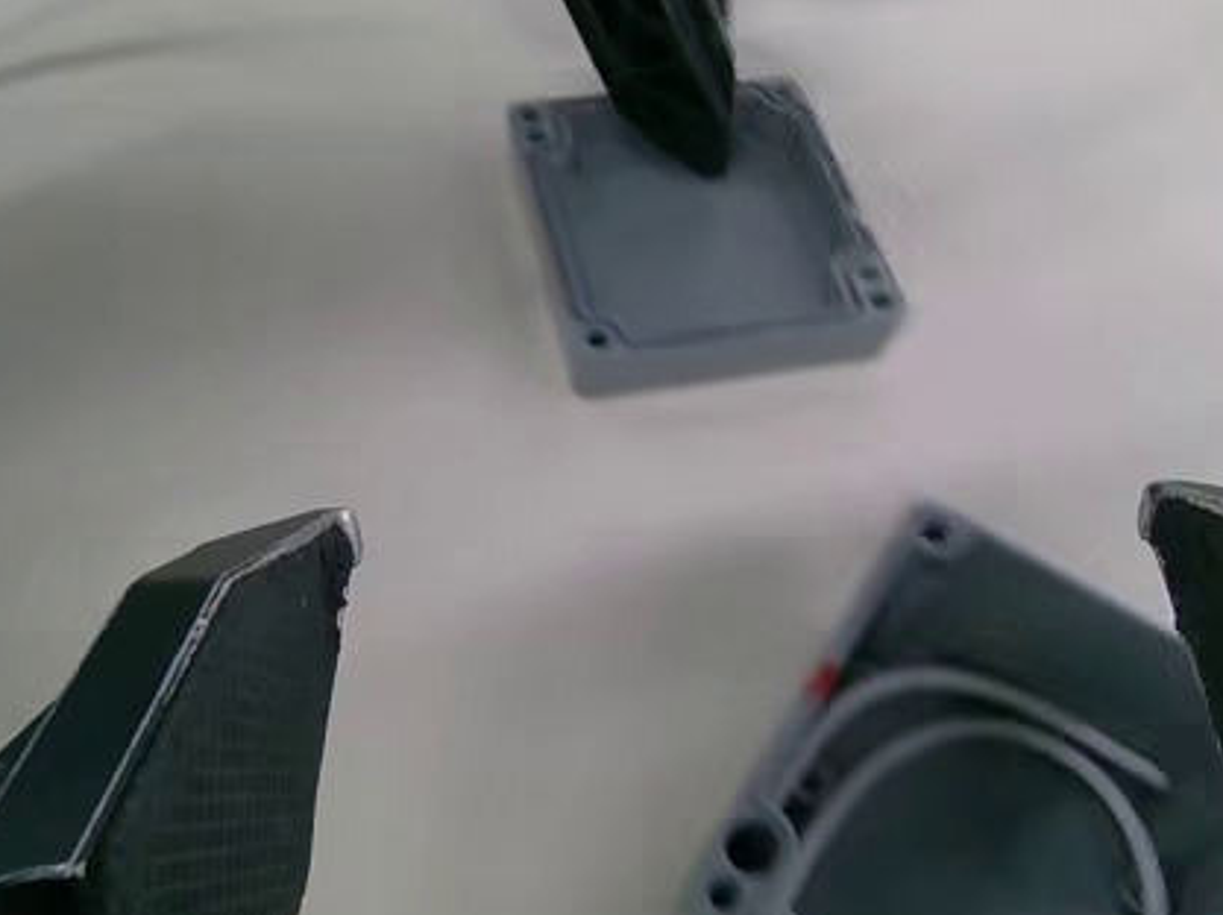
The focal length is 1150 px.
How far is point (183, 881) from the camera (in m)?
0.066
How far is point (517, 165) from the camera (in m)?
0.270
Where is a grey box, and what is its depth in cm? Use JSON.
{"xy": [684, 277], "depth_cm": 24.6}
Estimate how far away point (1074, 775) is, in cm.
19.1
